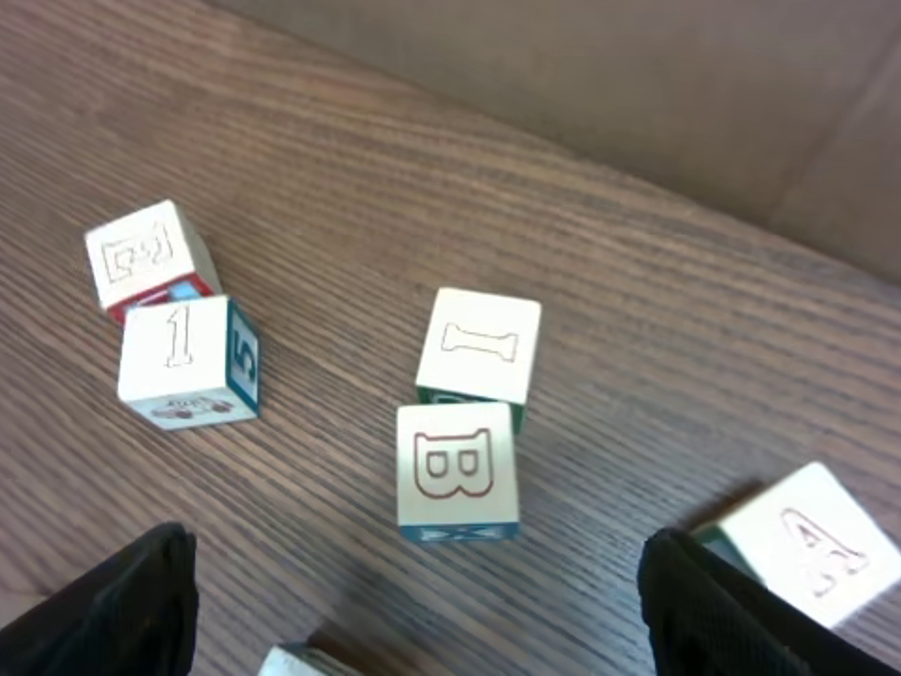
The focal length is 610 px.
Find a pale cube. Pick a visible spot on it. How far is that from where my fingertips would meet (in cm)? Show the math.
Where the fingertips would meet: at (430, 559), depth ≈ 9.5 cm
Pale cube: at (188, 378), depth ≈ 16.8 cm
Forward = object depth - fingertip depth = 16.8 - 9.5 = 7.3 cm
Right of the fingertips ≈ -6.7 cm
Down from the fingertips ≈ -2.3 cm
Distance = √(forward² + right² + down²) = √(7.3² + (-6.7)² + (-2.3)²) = 10.2 cm
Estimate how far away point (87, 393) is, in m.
0.202
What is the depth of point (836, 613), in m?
0.132
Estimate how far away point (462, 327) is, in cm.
16.7
